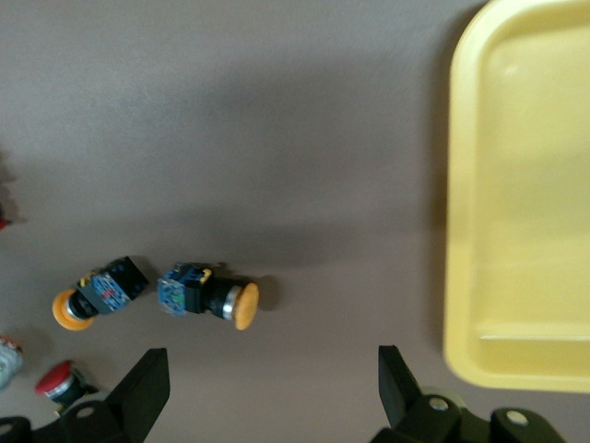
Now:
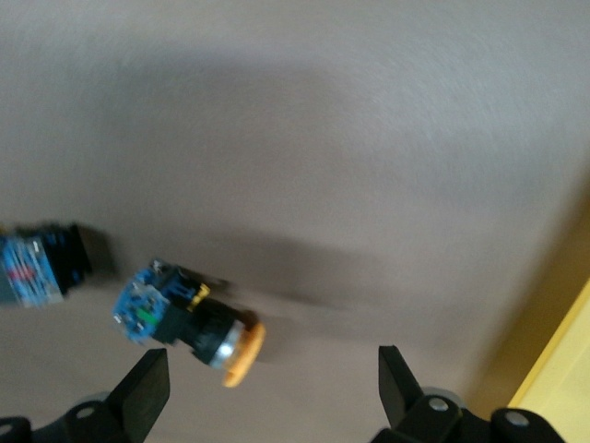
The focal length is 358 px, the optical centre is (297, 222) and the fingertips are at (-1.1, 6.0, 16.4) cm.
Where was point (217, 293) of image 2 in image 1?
[220, 271]
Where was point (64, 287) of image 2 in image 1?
[132, 295]
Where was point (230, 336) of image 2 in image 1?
[229, 296]
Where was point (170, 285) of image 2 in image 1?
[185, 275]
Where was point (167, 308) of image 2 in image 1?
[184, 290]
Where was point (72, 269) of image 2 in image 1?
[134, 284]
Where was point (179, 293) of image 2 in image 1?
[191, 278]
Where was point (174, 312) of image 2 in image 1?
[189, 291]
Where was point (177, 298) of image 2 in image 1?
[190, 282]
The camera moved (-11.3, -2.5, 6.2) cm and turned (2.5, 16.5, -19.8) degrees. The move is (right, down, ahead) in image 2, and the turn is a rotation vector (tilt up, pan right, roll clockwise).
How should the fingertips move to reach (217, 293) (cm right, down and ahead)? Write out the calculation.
Same point in image 1: (220, 271)
Lens distortion: small
Corrected for the turn = (220, 271) rotated by (-2.5, -16.5, 19.8) degrees = (86, 242)
Shift in x = 86 - 217 = -131 px
Pixels from centre = 86 - 297 = -211 px
Depth = (focal length × move right - pixels from centre × move ahead) / shift = (358 × (-11.3) - (-211) × 6.2) / (-131) = (-4045.4 - (-1308.2)) / (-131) = -2737.2 / (-131) = 20.9 cm
Right of the camera = (x - centre x) × depth / focal length = (217 - 297) × 20.9 / 358 = -4.7 cm
Down from the camera = (y - centre y) × depth / focal length = (293 - 222) × 20.9 / 358 = 4.1 cm
From the fingertips = (right, down, depth) - fingertips = (-4.7, 4.1, 20.9) - (-1.1, 6.0, 16.4) = (-3.6, -1.9, 4.5) cm
Between the fingers? no
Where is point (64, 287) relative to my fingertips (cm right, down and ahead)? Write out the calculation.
Same point in image 1: (132, 295)
Lens distortion: small
Corrected for the turn = (132, 295) rotated by (-2.5, -16.5, 19.8) degrees = (-40, 234)
Shift in x = -40 - 64 = -104 px
Pixels from centre = -40 - 297 = -337 px
Depth = (focal length × move right - pixels from centre × move ahead) / shift = (358 × (-11.3) - (-337) × 6.2) / (-104) = (-4045.4 - (-2089.4)) / (-104) = -1956 / (-104) = 18.8 cm
Right of the camera = (x - centre x) × depth / focal length = (64 - 297) × 18.8 / 358 = -12.2 cm
Down from the camera = (y - centre y) × depth / focal length = (287 - 222) × 18.8 / 358 = 3.4 cm
From the fingertips = (right, down, depth) - fingertips = (-12.2, 3.4, 18.8) - (-1.1, 6.0, 16.4) = (-11.1, -2.6, 2.4) cm
Between the fingers? no
